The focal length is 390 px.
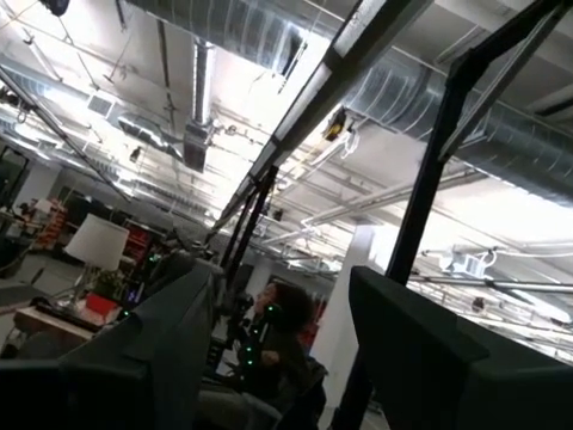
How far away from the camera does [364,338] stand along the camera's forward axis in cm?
9.6

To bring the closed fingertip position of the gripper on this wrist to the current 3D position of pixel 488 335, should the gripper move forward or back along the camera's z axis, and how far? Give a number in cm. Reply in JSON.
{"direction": "back", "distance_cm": 4.0}

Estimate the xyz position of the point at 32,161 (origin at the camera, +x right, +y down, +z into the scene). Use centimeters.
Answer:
(-371.7, -78.1, 532.4)

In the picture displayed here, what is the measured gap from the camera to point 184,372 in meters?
0.07

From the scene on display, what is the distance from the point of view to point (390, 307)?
8.3cm

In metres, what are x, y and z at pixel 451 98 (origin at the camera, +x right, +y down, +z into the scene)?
(0.344, -0.244, 0.840)

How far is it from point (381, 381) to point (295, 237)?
5458mm

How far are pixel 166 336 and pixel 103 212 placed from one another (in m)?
5.89

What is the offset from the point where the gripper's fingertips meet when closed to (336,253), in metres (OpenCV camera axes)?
(0.688, 0.532, 5.469)

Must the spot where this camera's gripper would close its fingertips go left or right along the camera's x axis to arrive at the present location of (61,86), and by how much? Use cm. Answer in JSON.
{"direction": "left", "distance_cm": 294.0}

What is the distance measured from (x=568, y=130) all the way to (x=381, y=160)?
5.010ft

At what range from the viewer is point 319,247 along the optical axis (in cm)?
557.8

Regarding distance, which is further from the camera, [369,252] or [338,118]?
[369,252]

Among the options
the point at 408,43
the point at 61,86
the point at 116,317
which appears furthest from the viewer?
the point at 61,86

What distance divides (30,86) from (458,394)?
6084 mm

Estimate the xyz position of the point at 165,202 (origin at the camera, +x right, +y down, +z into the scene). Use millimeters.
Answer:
(-1781, -184, 5536)

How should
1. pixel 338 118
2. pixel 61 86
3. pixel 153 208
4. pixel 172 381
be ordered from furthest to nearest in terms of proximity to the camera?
pixel 153 208 → pixel 61 86 → pixel 338 118 → pixel 172 381

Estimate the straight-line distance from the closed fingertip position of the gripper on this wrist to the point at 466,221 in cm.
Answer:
446.1

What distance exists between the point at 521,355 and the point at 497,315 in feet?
20.16

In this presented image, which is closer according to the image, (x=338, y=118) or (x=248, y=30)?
(x=248, y=30)

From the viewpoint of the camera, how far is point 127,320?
2.73 inches

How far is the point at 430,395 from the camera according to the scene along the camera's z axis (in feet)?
0.23

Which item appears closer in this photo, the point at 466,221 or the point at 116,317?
the point at 116,317

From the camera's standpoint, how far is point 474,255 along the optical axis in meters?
4.72

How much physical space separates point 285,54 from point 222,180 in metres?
3.51

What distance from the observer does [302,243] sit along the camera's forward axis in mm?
5574

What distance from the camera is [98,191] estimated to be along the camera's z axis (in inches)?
214.70
